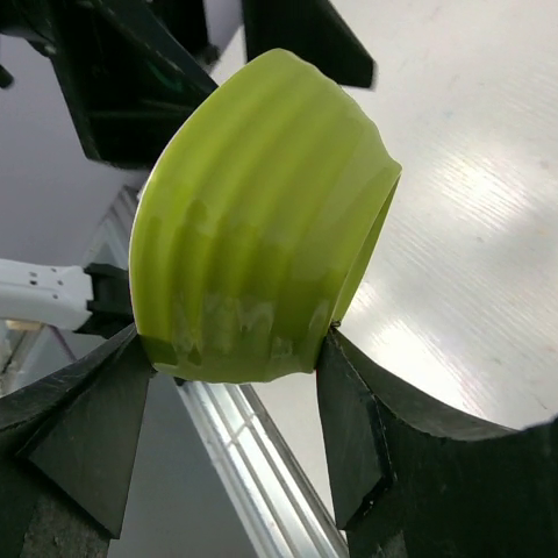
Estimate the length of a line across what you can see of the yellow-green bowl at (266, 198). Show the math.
True size ≈ 9.5 cm
Opposite edges: (181, 377), (329, 80)
Apparent size = √((329 - 181)² + (377 - 80)²) = 332 px
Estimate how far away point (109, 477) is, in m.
0.105
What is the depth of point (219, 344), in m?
0.121
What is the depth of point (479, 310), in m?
0.382
